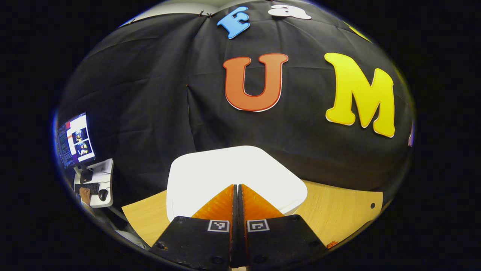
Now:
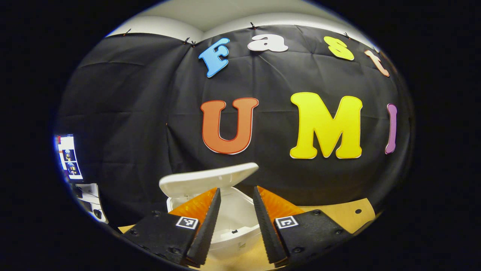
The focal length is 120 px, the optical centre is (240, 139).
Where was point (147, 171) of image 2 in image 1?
[165, 136]
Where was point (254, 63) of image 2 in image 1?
[278, 26]
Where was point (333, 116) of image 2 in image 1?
[370, 83]
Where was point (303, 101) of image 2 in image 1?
[339, 60]
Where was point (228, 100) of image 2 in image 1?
[253, 56]
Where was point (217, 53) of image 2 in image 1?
[236, 19]
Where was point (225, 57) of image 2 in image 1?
[246, 21]
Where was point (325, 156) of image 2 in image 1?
[363, 125]
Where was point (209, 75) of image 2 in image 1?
[230, 37]
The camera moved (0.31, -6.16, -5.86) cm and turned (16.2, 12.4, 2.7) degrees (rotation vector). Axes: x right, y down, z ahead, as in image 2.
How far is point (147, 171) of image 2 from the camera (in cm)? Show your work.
In image 1: (165, 136)
Lens distortion: too large to triangulate
Depth ≈ 57.0 cm
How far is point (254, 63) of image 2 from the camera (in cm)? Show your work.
In image 1: (278, 26)
Lens distortion: too large to triangulate
Depth ≈ 49.0 cm
